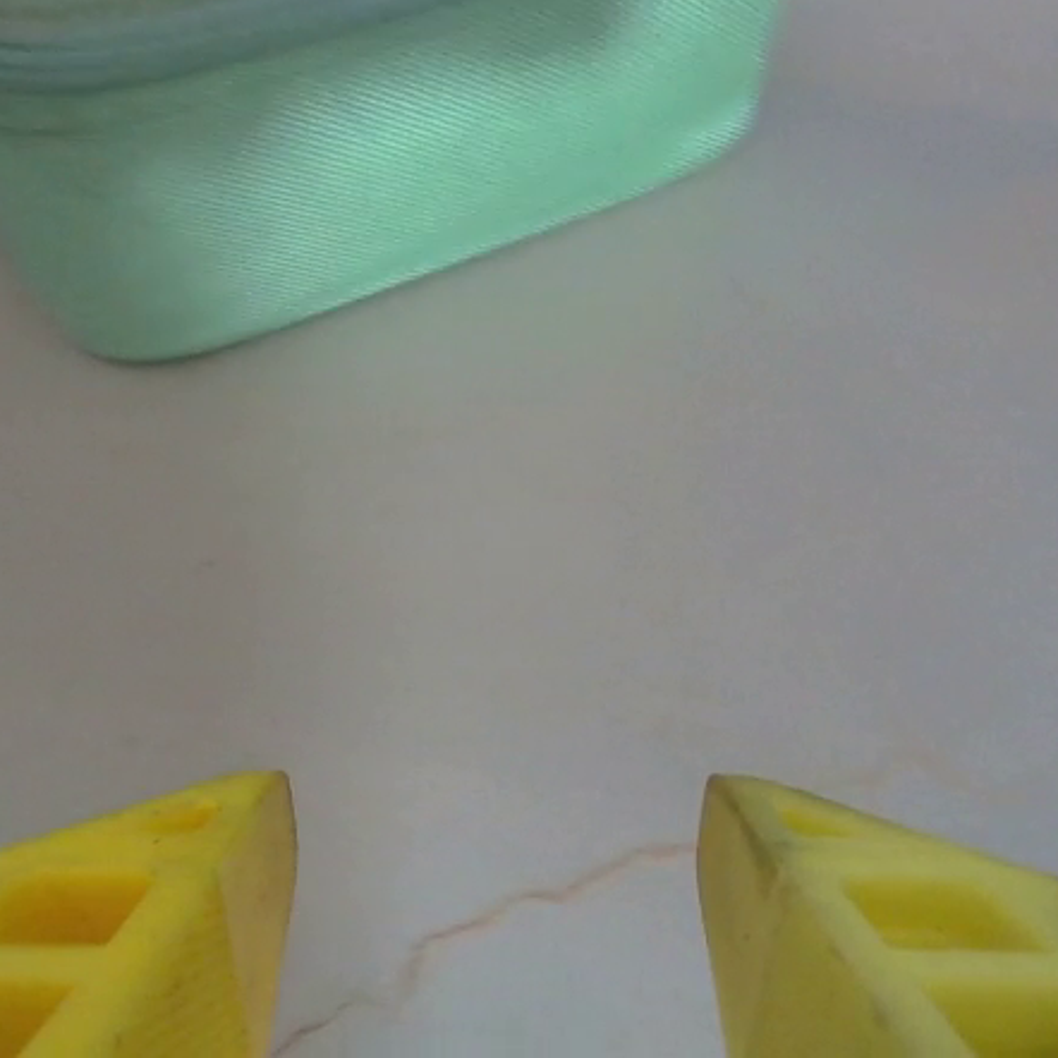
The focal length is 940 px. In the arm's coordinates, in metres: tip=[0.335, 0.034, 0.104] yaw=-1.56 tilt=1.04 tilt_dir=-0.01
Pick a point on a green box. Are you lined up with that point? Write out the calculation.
Green box: pixel (324, 125)
Going straight down, the gripper lands at: (477, 937)
Offset right in the picture ~ -0.034 m
Offset up in the picture ~ 0.142 m
Picture right, in the arm's axes = (cos(yaw), sin(yaw)) = (cos(-1.56), sin(-1.56)) = (0.011, -1.000)
Picture up, in the arm's axes = (-sin(yaw), cos(yaw)) = (1.000, 0.011)
Move = offset right * picture right + offset up * picture up = -0.034 * (0.011, -1.000) + 0.142 * (1.000, 0.011) = (0.142, 0.036) m
Goal = tip + move = (0.335, 0.034) + (0.142, 0.036) = (0.477, 0.070) m
Length of the move = sqrt(0.142**2 + 0.036**2) = 0.146 m
Lined up (within 0.02 m)? 0.146 >= 0.02, so no
